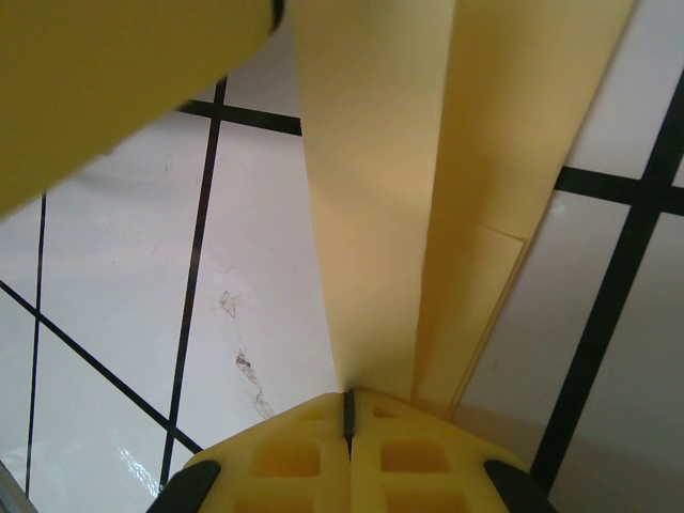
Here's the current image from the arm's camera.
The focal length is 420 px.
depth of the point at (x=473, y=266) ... 0.078 m
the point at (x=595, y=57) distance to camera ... 0.065 m
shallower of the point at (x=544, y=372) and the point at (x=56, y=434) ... The point at (x=544, y=372)
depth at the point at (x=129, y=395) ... 0.150 m
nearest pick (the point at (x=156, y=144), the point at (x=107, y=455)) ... The point at (x=156, y=144)
